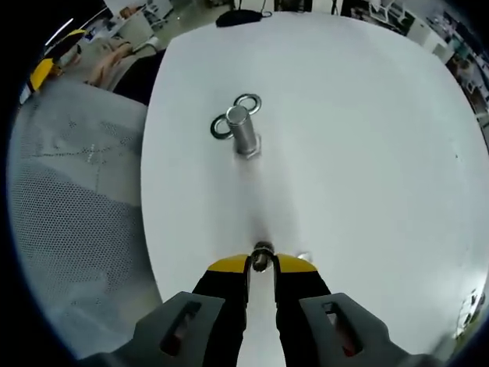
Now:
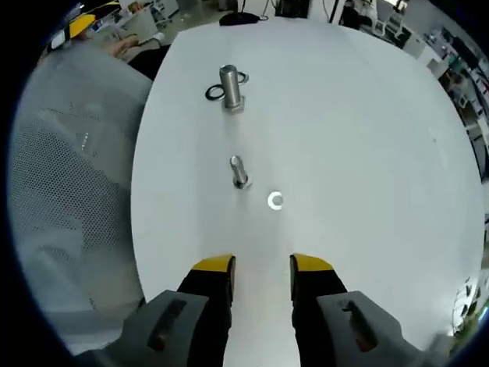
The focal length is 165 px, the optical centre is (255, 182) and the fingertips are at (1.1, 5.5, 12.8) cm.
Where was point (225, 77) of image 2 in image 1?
[236, 127]
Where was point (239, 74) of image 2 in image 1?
[250, 99]
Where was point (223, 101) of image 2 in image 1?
[234, 143]
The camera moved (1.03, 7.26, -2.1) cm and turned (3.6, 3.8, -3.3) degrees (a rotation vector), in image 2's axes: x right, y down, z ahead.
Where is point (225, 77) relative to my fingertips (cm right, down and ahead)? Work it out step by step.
Same point in image 1: (236, 127)
Lens distortion: too large to triangulate
Depth ≈ 14.5 cm
Right of the camera ≈ -3.2 cm
Down from the camera ≈ -10.9 cm
From the fingertips = (right, down, depth) - fingertips = (-3.2, -10.9, 14.5) - (1.1, 5.5, 12.8) = (-4.3, -16.4, 1.7) cm
Would closing now pinch that exact spot? no
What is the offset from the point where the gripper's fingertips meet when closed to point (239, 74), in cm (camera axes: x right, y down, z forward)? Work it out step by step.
Same point in image 1: (250, 99)
Lens distortion: too large to triangulate
Depth ≈ 21.9 cm
Right of the camera ≈ -2.5 cm
Down from the camera ≈ -17.0 cm
From the fingertips = (right, down, depth) - fingertips = (-2.5, -17.0, 21.9) - (1.1, 5.5, 12.8) = (-3.6, -22.5, 9.1) cm
Would closing now pinch that exact spot? no
